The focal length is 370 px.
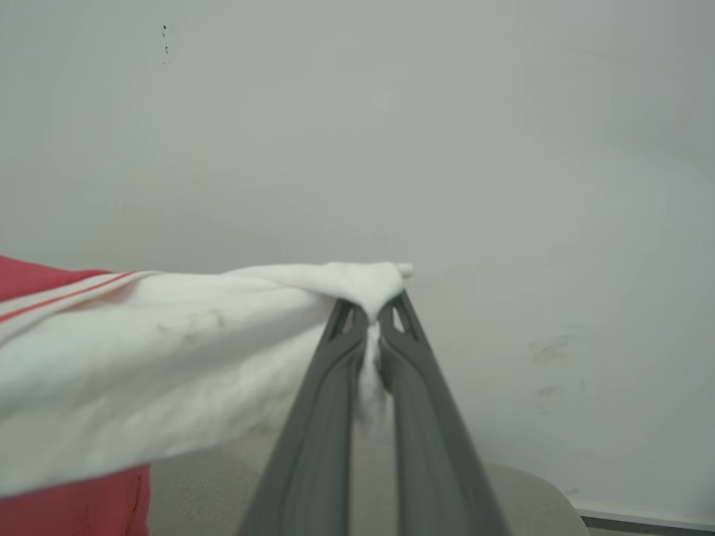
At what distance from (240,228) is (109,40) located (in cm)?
30.7

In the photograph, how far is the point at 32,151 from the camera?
566 mm

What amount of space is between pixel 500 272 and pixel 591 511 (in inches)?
23.43

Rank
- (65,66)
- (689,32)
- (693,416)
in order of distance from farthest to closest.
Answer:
(693,416), (65,66), (689,32)

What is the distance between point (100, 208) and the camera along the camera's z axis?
0.590 metres

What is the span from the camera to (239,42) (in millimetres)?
470

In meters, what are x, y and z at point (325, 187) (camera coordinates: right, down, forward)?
(-0.047, -0.118, 0.533)

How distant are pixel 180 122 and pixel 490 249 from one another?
0.489m

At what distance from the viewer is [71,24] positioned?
0.486m

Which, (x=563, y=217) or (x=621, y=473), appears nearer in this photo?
(x=563, y=217)

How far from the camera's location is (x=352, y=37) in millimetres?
452

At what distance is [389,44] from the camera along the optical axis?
45.0cm

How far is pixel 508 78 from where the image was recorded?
450 millimetres

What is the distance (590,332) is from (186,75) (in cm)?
72.0

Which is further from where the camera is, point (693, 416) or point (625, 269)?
point (693, 416)

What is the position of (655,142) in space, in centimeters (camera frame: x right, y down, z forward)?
(39.4, -16.6, 45.4)

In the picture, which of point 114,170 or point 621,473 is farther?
point 621,473

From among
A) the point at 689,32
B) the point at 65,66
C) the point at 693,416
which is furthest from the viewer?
the point at 693,416

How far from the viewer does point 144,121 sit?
1.727 ft

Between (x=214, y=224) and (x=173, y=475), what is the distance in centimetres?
34.9

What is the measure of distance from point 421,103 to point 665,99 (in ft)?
1.017

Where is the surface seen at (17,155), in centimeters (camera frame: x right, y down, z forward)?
(-54.7, -18.1, 57.3)

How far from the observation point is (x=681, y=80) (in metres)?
0.422
